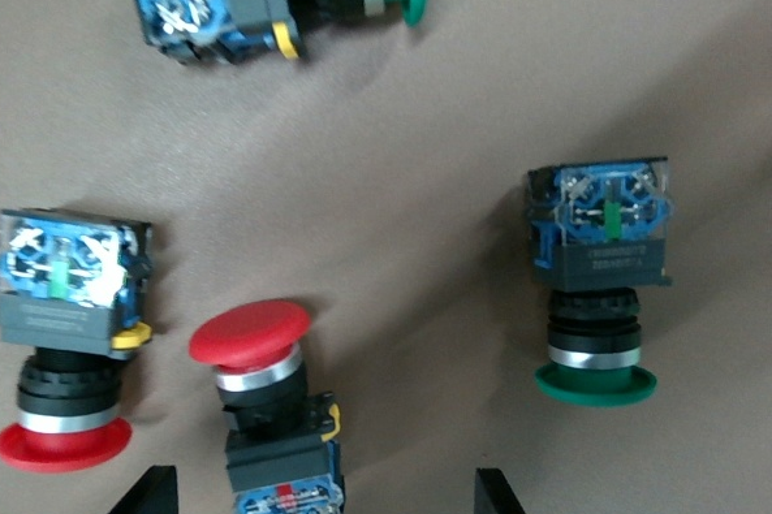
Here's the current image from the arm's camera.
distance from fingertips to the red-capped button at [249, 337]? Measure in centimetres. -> Distance is 5.5 cm.
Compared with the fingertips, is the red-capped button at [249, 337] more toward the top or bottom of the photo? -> The red-capped button at [249, 337] is closer to the top edge than the fingertips.
